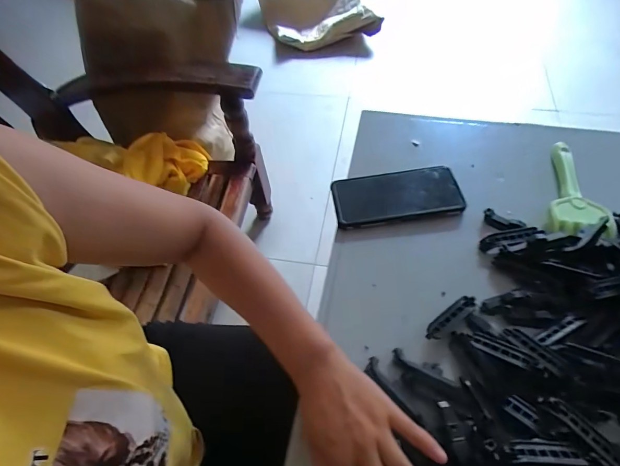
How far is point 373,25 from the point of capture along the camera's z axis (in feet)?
5.91

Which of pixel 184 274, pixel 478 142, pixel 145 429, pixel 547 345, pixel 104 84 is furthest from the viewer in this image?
pixel 104 84

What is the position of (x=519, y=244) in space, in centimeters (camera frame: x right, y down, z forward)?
(25.0, 1.3, 44.0)

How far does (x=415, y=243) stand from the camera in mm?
479

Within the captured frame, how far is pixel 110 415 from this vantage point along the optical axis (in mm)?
239

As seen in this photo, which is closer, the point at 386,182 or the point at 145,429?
the point at 145,429

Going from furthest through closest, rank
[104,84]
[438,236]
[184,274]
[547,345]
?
[104,84] → [184,274] → [438,236] → [547,345]

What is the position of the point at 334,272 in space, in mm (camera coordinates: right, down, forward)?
(34, 55, 508)

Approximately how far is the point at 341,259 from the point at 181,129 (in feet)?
2.26

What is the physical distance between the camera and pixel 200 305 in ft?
2.37

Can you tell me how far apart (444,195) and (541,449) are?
0.30 metres

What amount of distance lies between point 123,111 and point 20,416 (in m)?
0.92

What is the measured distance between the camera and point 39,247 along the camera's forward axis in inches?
8.36

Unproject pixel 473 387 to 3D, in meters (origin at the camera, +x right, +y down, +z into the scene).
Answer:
(0.159, 0.151, 0.359)

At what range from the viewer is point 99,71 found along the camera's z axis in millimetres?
878

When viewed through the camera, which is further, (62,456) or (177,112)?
(177,112)

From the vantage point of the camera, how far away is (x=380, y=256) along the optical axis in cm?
48.3

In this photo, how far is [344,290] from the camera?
1.675 ft

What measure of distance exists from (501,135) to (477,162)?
0.07m

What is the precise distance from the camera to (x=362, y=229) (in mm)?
488

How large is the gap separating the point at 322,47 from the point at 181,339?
1743 mm

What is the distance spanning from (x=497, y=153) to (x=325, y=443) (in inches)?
18.34
